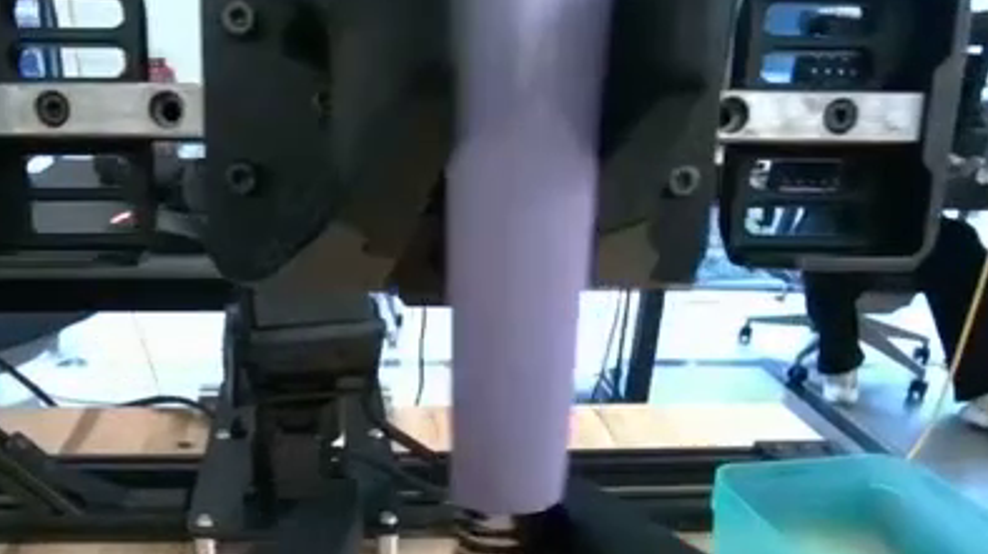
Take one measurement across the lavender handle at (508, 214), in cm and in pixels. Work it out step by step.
Real span ≈ 1.5 cm
Edges: (449, 214), (592, 215)
Span in the image = √((592 - 449)² + (215 - 214)²) = 143 px
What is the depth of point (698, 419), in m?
0.636
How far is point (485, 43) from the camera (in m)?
0.076
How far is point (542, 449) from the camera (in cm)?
9.3
